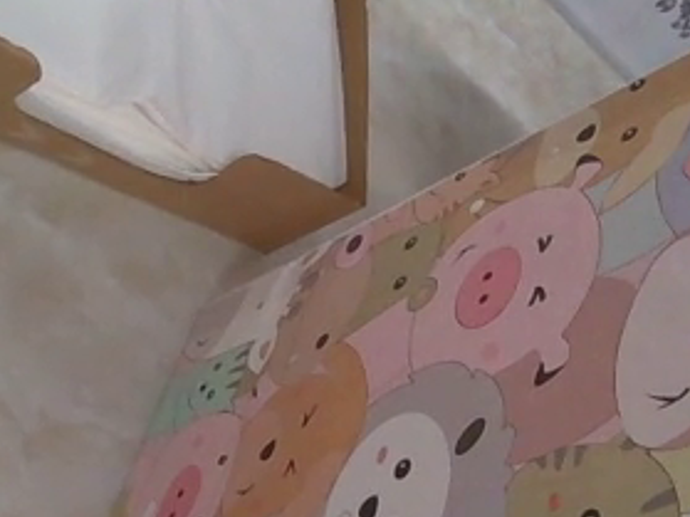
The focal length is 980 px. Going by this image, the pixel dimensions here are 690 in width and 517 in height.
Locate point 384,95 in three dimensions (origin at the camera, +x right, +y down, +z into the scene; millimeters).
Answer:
(20, -86, 538)

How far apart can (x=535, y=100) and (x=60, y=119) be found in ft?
1.338

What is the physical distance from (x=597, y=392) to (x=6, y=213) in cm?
22.1

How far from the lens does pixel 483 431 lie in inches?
8.68

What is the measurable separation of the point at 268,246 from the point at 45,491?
0.499 ft

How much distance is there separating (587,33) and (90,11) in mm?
527

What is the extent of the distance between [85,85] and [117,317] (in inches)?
3.35

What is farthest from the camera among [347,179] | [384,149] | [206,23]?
[384,149]

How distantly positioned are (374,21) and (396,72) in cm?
3.0

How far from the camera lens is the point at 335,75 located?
0.426 meters

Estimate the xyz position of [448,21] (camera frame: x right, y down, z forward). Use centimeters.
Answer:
(6.2, -14.2, 61.5)

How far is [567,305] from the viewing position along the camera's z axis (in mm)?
228

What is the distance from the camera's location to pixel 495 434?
0.714ft

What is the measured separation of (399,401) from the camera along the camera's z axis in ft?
0.816

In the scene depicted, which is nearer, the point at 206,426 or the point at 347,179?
the point at 206,426

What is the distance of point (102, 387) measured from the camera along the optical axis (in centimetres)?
34.3

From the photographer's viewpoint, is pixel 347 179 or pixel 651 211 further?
pixel 347 179

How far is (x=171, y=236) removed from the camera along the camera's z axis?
0.391 m

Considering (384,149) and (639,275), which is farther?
(384,149)

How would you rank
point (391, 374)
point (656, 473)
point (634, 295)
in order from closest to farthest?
point (656, 473) < point (634, 295) < point (391, 374)

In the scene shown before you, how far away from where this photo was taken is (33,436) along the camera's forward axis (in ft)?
1.035

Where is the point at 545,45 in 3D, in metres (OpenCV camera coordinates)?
(0.137, -0.144, 0.704)

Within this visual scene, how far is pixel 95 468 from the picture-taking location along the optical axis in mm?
330
